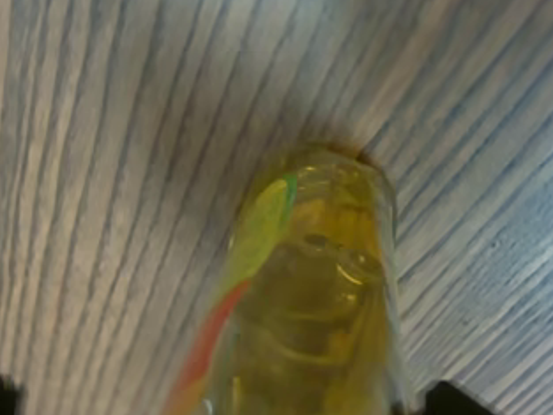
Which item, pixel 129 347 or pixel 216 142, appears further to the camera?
pixel 129 347

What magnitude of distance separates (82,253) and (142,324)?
0.114ft

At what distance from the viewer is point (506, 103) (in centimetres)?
16.1

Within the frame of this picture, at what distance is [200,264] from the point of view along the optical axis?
197 mm

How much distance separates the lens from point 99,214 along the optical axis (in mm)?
195

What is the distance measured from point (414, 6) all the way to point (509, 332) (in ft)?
0.36

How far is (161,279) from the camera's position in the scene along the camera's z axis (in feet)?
0.67

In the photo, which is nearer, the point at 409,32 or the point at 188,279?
the point at 409,32

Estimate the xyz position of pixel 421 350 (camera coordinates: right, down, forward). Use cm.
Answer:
(4.9, 4.9, 19.9)

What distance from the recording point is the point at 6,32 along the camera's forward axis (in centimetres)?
17.2

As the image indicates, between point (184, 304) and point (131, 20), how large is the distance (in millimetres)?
100

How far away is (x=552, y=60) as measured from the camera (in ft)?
0.51

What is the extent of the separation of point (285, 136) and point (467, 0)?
0.06 metres

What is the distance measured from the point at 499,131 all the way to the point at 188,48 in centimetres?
9.2

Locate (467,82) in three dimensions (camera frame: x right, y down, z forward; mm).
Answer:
(52, -34, 160)

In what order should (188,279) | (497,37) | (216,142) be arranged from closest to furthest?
(497,37)
(216,142)
(188,279)

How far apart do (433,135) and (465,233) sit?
0.110 feet

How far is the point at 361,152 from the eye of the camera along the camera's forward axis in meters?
0.17

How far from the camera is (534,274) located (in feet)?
0.59

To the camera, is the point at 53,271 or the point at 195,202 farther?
the point at 53,271

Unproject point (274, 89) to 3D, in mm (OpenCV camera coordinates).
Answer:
(-1, -35, 168)

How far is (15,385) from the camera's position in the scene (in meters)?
0.24

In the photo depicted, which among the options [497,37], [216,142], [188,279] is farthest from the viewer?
[188,279]
